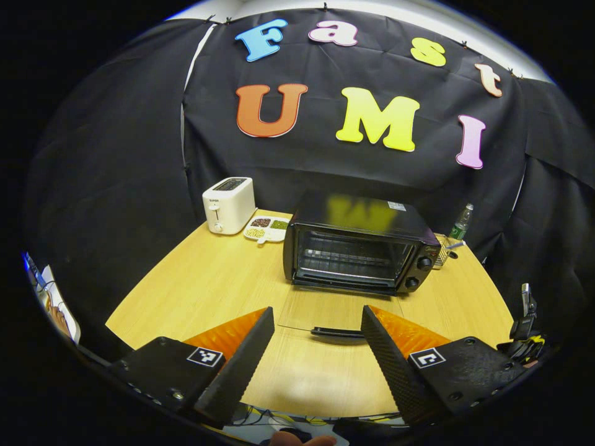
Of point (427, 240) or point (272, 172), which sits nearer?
point (427, 240)

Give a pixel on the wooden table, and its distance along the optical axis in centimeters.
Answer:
[206,292], 39.5 centimeters

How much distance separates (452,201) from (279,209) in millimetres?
771

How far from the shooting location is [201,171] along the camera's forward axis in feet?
2.63

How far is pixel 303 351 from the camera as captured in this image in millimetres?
285

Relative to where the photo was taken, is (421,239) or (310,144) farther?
(310,144)

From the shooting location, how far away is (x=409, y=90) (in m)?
0.52

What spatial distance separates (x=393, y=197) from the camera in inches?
28.69

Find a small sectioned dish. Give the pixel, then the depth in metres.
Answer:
(266, 227), 0.628 metres

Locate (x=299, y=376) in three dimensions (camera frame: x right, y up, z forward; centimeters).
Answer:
(-0.9, -29.0, 23.4)

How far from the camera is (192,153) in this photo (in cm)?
74.8

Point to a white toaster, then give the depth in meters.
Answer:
(228, 204), 0.544 meters

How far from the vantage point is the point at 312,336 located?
1.038ft

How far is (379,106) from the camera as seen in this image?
59.3 cm

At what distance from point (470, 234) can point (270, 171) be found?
1.00m

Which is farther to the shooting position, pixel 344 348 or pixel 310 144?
pixel 310 144

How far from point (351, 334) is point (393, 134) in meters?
0.76

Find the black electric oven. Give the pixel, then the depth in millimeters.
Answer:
[361,251], 479 millimeters

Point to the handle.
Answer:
(338, 333)

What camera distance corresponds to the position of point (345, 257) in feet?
1.53

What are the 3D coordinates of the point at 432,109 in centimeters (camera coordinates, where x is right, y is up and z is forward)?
(51.7, 53.6, 53.0)

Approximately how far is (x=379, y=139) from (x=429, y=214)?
1.406 ft
